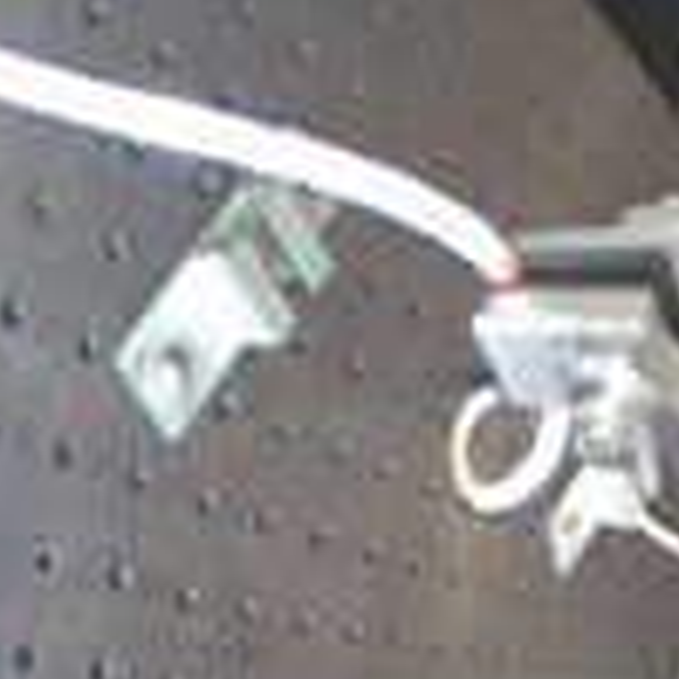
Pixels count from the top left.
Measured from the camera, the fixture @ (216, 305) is 23.1 cm away.
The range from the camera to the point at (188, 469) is 23.0 cm.
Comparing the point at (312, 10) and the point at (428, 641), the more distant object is the point at (428, 641).
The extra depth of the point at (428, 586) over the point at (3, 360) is 10.1 cm.
